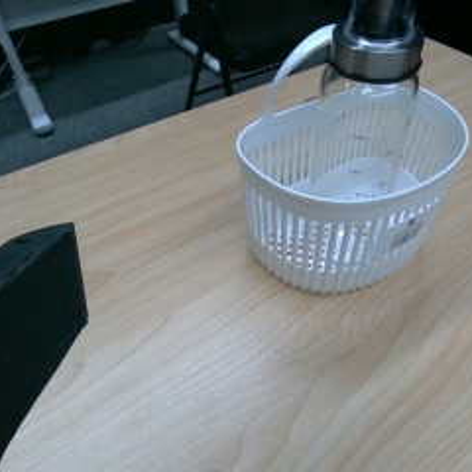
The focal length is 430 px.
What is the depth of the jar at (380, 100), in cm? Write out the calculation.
Real span ≈ 5.4 cm
Edge pixels: (320, 94), (414, 104)
Apparent span = √((414 − 320)² + (104 − 94)²) = 95 px
Depth = focal length × real span / apparent span = 430 × 5.4 / 95 = 24.4 cm
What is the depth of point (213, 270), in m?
0.337
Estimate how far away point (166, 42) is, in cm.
208.7
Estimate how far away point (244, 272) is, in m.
0.335
